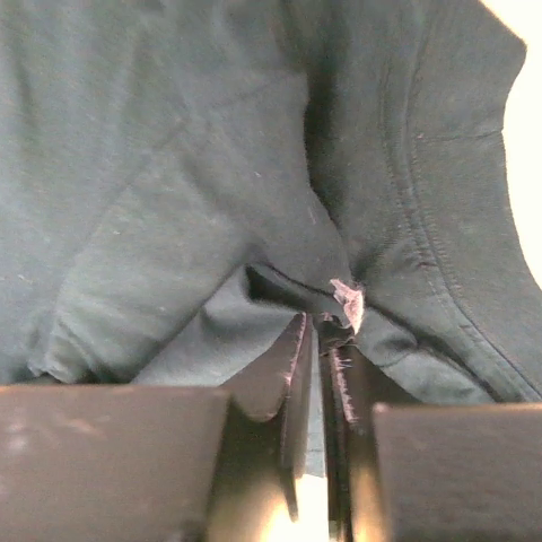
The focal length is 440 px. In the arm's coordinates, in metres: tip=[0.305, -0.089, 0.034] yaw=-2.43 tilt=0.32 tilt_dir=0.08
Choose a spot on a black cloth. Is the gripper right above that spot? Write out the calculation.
Black cloth: at (186, 169)
Where the gripper would land: (319, 310)
Error right in the picture ≈ -0.045 m
Error up in the picture ≈ 0.044 m
Picture right, in the arm's axes = (cos(yaw), sin(yaw)) = (cos(-2.43), sin(-2.43)) = (-0.757, -0.653)
Picture up, in the arm's axes = (-sin(yaw), cos(yaw)) = (0.653, -0.757)
Move = error right × picture right + error up × picture up = -0.045 × (-0.757, -0.653) + 0.044 × (0.653, -0.757) = (0.063, -0.004) m
New position = tip + move = (0.305, -0.089) + (0.063, -0.004) = (0.368, -0.093) m
Length of the move = √(0.063² + (-0.004)²) = 0.063 m
Lined up (within 0.02 m)? 0.063 ≥ 0.02, so no
